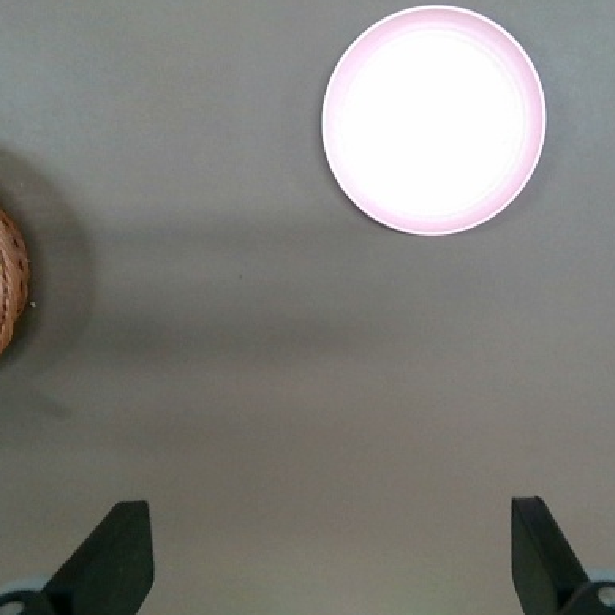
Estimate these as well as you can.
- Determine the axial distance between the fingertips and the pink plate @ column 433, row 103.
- 0.405 m
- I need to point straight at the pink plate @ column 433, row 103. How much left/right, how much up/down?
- Right by 0.070 m, up by 0.178 m
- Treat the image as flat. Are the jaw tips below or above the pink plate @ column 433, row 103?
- Below
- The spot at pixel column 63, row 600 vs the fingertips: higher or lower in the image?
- Lower
